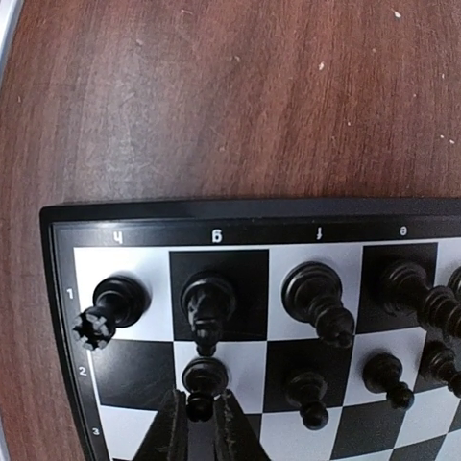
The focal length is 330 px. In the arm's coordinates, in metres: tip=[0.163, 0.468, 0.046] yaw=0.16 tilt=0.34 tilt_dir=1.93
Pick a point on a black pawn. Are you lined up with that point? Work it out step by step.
Black pawn: pixel (383, 369)
Going straight down, the gripper lands at: (202, 388)
Gap right in the picture ≈ 0.064 m
Gap up in the picture ≈ 0.005 m
Picture right, in the arm's axes = (cos(yaw), sin(yaw)) = (cos(0.16), sin(0.16)) = (0.987, 0.159)
Picture up, in the arm's axes = (-sin(yaw), cos(yaw)) = (-0.159, 0.987)
Move = gap right · picture right + gap up · picture up = 0.064 · (0.987, 0.159) + 0.005 · (-0.159, 0.987) = (0.062, 0.015) m
Target = tip + move = (0.163, 0.468) + (0.062, 0.015) = (0.225, 0.483) m
Length of the move = √(0.062² + 0.015²) = 0.064 m
Lined up (within 0.02 m)? 0.064 ≥ 0.02, so no
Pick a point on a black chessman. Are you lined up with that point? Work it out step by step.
Black chessman: pixel (312, 287)
Going straight down, the gripper lands at: (202, 388)
Gap right in the picture ≈ 0.032 m
Gap up in the picture ≈ 0.037 m
Picture right, in the arm's axes = (cos(yaw), sin(yaw)) = (cos(0.16), sin(0.16)) = (0.987, 0.159)
Picture up, in the arm's axes = (-sin(yaw), cos(yaw)) = (-0.159, 0.987)
Move = gap right · picture right + gap up · picture up = 0.032 · (0.987, 0.159) + 0.037 · (-0.159, 0.987) = (0.026, 0.042) m
Target = tip + move = (0.163, 0.468) + (0.026, 0.042) = (0.189, 0.510) m
Length of the move = √(0.026² + 0.042²) = 0.049 m
Lined up (within 0.02 m)? 0.049 ≥ 0.02, so no
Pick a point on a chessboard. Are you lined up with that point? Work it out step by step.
Chessboard: pixel (157, 244)
Going straight down, the gripper lands at: (202, 388)
Gap right in the picture ≈ -0.014 m
Gap up in the picture ≈ 0.049 m
Picture right, in the arm's axes = (cos(yaw), sin(yaw)) = (cos(0.16), sin(0.16)) = (0.987, 0.159)
Picture up, in the arm's axes = (-sin(yaw), cos(yaw)) = (-0.159, 0.987)
Move = gap right · picture right + gap up · picture up = -0.014 · (0.987, 0.159) + 0.049 · (-0.159, 0.987) = (-0.022, 0.046) m
Target = tip + move = (0.163, 0.468) + (-0.022, 0.046) = (0.141, 0.514) m
Length of the move = √((-0.022)² + 0.046²) = 0.051 m
Lined up (within 0.02 m)? 0.051 ≥ 0.02, so no
